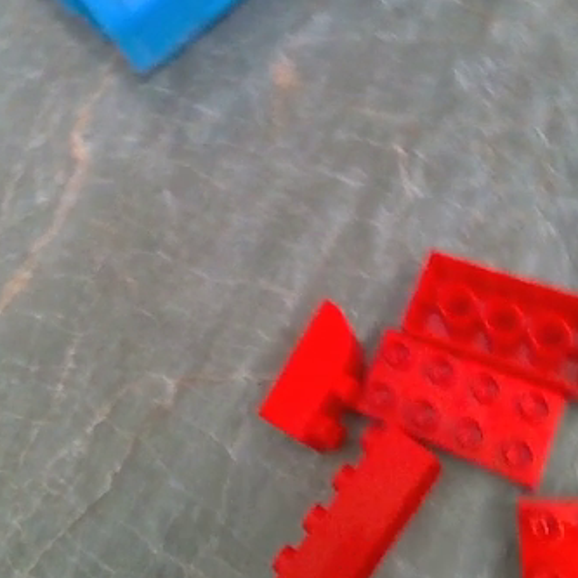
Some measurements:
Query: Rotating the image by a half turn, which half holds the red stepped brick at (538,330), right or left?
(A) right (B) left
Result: B
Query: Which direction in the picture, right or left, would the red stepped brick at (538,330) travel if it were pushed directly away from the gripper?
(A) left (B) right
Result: B
